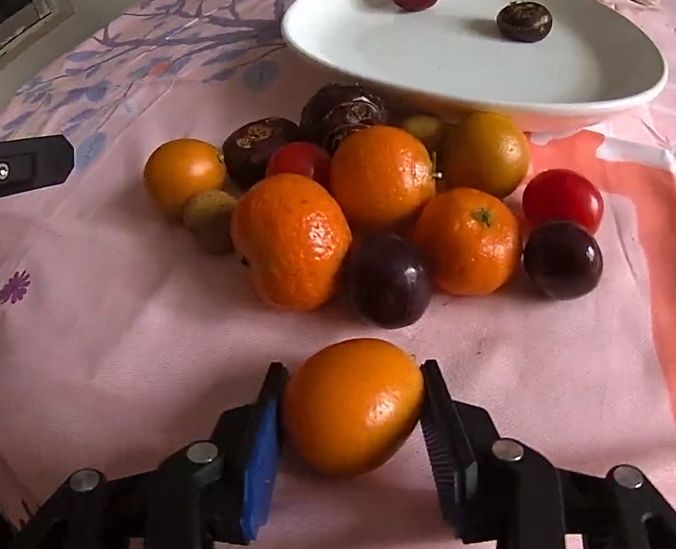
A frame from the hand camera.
* **pixel (x=19, y=354) camera distance:** 15 cm
* **pixel (x=401, y=26) vs pixel (x=418, y=188) closest:** Pixel (x=418, y=188)
* **measured distance pixel (x=175, y=15) to pixel (x=573, y=547):** 57 cm
* **farther of pixel (x=175, y=15) and pixel (x=544, y=188):** Pixel (x=175, y=15)
* **deeper of pixel (x=573, y=547) and pixel (x=510, y=27):** Pixel (x=510, y=27)
